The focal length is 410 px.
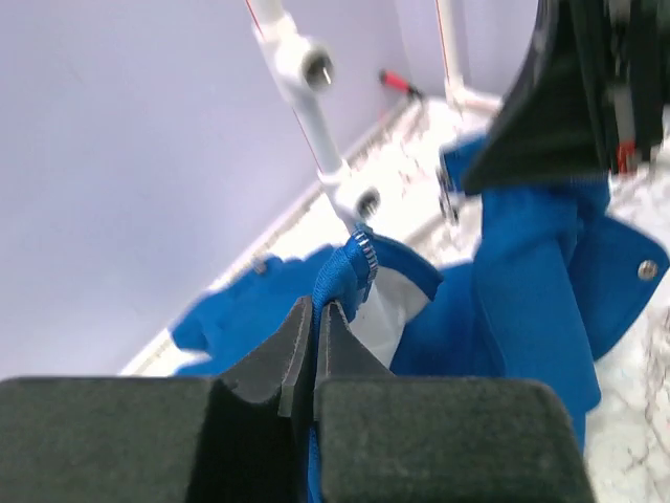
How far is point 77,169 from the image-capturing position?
1.517ft

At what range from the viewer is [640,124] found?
187 millimetres

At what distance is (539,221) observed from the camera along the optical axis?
0.247 metres

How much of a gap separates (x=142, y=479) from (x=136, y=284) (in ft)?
1.938

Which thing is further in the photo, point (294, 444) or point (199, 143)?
point (199, 143)

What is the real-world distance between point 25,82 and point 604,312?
0.563 metres

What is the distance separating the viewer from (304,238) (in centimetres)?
65.1

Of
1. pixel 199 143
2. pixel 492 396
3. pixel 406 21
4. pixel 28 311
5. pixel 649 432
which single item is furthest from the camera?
pixel 406 21

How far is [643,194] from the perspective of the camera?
0.506 meters

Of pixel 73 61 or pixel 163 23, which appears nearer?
pixel 73 61

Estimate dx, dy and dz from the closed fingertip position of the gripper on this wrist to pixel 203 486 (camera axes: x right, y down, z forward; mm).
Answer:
(-5, 1, -115)

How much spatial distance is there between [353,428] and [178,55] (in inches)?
22.55

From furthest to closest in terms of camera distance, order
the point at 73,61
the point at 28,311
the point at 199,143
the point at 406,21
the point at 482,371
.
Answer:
the point at 406,21, the point at 199,143, the point at 28,311, the point at 73,61, the point at 482,371

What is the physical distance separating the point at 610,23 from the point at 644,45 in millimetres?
16

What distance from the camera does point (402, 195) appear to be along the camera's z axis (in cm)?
64.1

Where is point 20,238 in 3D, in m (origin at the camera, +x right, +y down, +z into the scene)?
(-0.346, -0.020, 0.441)

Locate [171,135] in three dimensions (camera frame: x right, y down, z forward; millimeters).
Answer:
(-217, -157, 529)

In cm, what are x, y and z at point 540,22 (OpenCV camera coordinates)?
(9.8, -11.3, 19.7)

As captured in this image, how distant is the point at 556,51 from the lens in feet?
0.611

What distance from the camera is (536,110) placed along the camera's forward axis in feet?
0.693

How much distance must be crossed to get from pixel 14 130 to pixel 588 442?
62.0 cm

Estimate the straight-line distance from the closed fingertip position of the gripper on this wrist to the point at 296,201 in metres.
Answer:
0.584

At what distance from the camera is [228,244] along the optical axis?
25.66 inches

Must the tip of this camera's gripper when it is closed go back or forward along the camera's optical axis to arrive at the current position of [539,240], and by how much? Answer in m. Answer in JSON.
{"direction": "forward", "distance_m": 0.096}

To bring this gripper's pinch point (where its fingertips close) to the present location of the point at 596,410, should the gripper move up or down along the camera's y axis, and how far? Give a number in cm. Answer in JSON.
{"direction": "down", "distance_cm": 12.0}

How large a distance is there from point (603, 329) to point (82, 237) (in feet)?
1.789

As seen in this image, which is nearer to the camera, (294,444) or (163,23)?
(294,444)
